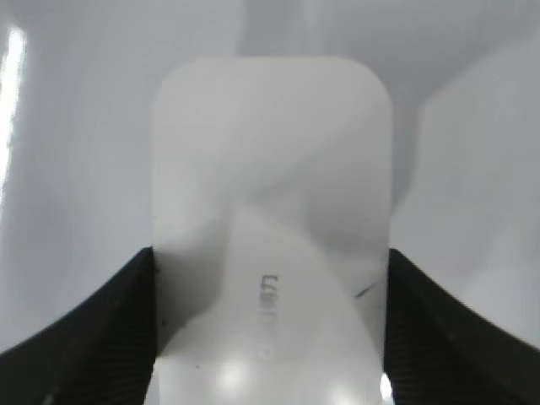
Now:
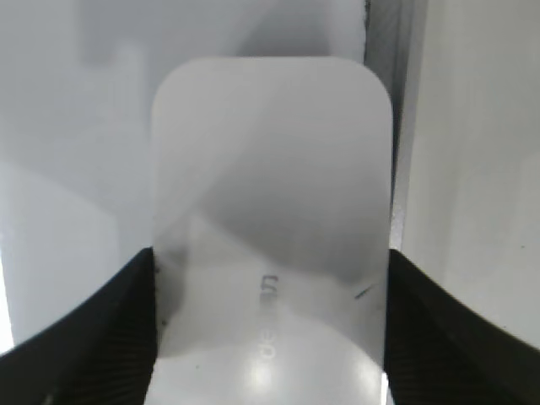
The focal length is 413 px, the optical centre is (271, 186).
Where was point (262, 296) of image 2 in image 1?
moved
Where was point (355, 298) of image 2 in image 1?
moved
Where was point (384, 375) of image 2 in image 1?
moved
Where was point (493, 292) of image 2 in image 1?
out of view
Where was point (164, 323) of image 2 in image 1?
moved
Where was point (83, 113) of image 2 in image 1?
[473, 186]
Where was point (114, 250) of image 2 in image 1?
[444, 281]
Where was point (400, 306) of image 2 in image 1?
on the gripper
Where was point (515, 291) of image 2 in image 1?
out of view
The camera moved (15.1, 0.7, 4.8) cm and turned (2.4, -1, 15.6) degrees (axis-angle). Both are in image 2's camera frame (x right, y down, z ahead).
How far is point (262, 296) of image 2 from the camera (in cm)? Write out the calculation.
Match in image 1: it moved, so can't triangulate
Depth by eye ≈ 10.7 cm
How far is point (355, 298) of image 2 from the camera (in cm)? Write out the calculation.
Match in image 1: it moved, so can't triangulate
Depth by eye ≈ 10.6 cm
